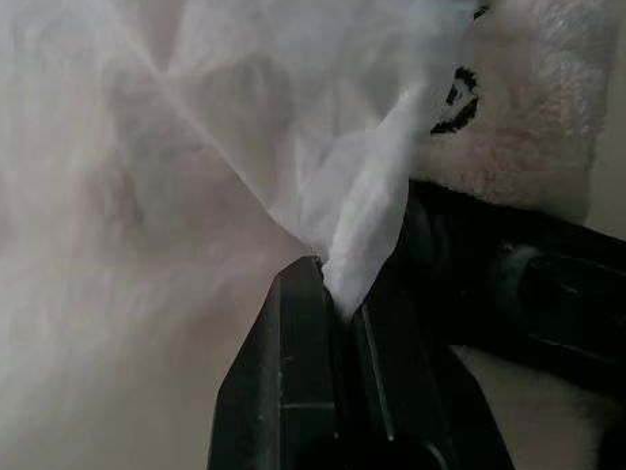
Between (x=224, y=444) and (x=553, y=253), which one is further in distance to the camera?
(x=553, y=253)

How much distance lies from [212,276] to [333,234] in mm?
29

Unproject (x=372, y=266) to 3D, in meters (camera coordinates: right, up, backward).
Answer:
(0.009, -0.005, -0.079)

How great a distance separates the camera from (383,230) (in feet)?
0.264

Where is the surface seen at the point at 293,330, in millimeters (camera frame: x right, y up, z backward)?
(-2, -12, -70)

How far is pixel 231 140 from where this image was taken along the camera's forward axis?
0.087 m

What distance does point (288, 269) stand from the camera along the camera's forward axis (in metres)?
0.083

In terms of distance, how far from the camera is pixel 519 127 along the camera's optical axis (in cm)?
10.1

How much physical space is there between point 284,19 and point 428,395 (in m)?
0.061

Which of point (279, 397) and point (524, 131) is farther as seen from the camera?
point (524, 131)

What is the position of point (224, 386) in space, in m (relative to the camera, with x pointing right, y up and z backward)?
(-0.011, -0.019, -0.066)

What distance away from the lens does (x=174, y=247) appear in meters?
0.104

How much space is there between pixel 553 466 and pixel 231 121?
0.293ft

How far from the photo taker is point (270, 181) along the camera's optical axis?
0.291 ft

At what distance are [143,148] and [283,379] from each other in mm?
57

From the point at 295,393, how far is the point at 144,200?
5.6 centimetres

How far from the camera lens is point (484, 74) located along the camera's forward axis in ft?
0.330

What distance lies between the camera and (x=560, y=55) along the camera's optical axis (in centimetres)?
10.1

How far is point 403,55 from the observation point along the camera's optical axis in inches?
3.71

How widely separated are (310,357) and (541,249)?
0.173 ft
